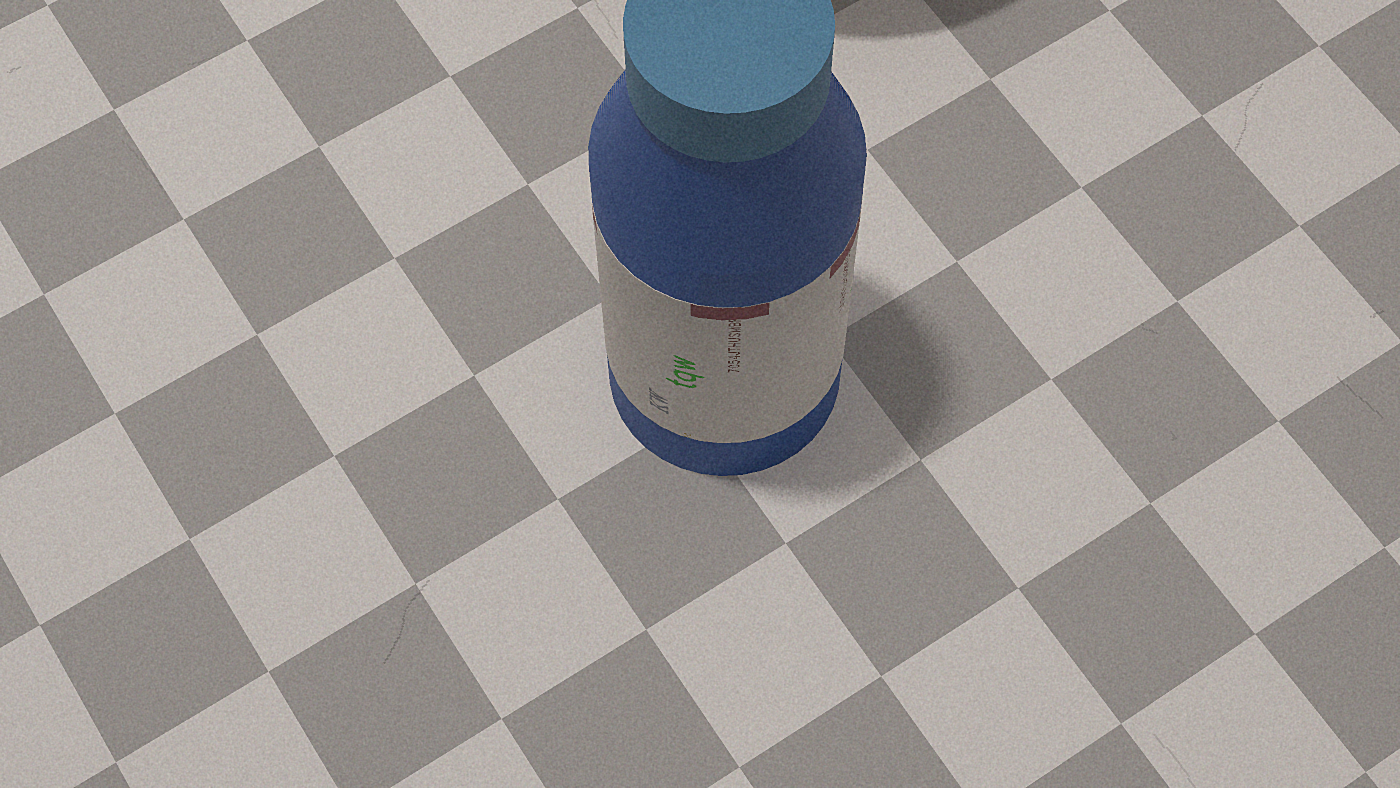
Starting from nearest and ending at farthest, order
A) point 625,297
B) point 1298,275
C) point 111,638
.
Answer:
point 625,297 → point 111,638 → point 1298,275

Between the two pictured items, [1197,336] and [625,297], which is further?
[1197,336]

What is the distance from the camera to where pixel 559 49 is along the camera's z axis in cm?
44.5

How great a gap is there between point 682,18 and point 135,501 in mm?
153

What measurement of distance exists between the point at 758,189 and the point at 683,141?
1.5cm

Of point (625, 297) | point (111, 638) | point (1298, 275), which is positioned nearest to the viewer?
point (625, 297)

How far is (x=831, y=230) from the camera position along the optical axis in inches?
13.26

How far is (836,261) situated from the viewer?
0.35 meters

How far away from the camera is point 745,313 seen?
34.6cm

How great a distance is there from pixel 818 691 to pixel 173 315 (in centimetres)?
14.1

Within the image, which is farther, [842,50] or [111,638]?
[842,50]

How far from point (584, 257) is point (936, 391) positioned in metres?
0.07

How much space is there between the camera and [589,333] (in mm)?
417

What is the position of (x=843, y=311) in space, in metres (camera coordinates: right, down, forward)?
(0.024, -0.014, 0.373)

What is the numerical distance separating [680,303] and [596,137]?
0.095 ft

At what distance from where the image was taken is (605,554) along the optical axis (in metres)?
0.40

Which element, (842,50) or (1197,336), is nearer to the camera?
(1197,336)

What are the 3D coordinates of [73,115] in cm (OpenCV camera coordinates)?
(-12.4, -5.5, 43.9)

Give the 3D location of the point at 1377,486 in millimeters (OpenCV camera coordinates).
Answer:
(123, 17, 403)

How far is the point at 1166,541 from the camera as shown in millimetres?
399

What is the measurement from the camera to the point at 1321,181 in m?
0.43

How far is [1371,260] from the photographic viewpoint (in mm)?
423
